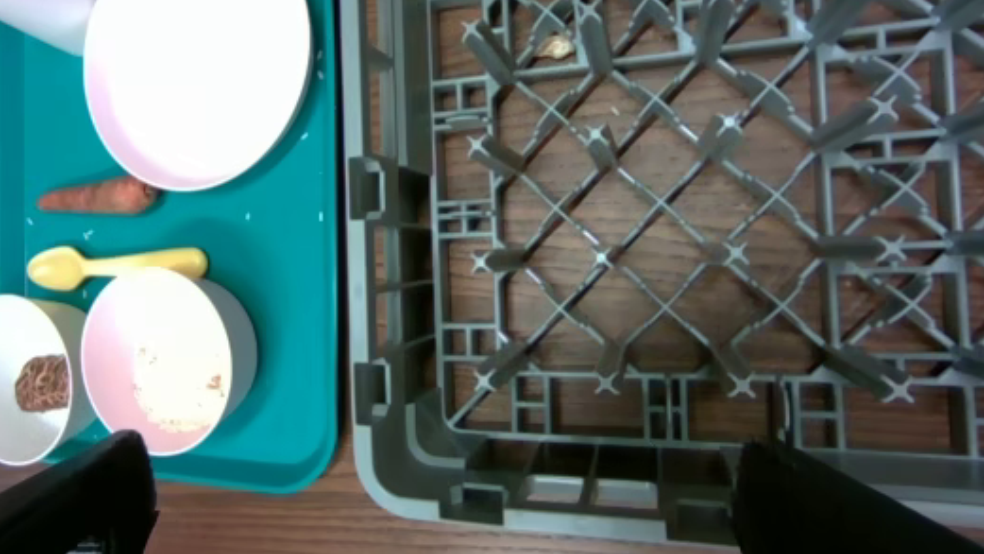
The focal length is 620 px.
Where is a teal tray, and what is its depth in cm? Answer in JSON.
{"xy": [261, 222], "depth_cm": 41.5}
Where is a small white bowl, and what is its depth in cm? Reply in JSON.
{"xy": [17, 328], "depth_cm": 45.4}
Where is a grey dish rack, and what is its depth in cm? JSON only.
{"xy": [828, 284], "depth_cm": 30.1}
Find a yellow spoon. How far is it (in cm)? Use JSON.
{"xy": [59, 269], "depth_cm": 45.3}
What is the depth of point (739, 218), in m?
0.320
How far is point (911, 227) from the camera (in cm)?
29.2
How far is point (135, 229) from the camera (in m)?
0.450
